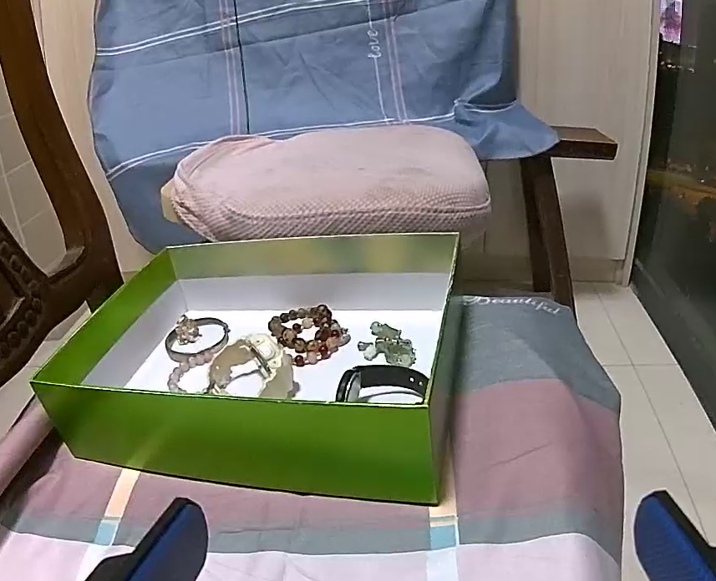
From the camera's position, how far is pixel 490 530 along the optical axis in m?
0.238

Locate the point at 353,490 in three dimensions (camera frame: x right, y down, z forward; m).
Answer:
(-0.004, 0.109, 0.268)

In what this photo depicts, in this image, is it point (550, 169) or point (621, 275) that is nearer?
point (550, 169)

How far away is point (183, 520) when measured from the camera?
99mm

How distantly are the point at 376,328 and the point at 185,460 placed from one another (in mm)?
170

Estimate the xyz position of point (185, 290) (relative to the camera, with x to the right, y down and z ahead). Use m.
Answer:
(-0.167, -0.003, 0.480)

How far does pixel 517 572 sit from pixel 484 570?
0.055ft

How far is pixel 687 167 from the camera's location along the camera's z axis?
962 millimetres

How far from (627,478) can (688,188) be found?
0.667 metres

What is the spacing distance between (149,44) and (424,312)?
987mm

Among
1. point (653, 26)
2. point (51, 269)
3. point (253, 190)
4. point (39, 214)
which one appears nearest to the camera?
point (51, 269)

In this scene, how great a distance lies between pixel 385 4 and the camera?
978mm

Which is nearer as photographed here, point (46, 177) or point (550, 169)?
point (46, 177)

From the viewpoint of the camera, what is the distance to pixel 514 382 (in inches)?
13.10

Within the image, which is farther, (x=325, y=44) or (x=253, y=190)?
(x=325, y=44)

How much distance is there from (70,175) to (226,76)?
2.353 feet

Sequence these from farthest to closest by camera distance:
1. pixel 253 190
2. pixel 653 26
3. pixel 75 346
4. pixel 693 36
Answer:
pixel 653 26 > pixel 693 36 > pixel 253 190 > pixel 75 346

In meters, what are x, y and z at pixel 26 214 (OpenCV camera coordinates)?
(-0.887, -0.228, 1.155)

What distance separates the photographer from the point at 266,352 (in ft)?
1.135

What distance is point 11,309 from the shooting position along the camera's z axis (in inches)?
13.44

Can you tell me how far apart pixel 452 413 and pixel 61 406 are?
0.864ft

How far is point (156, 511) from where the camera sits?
0.281 m

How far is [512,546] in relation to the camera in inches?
8.90
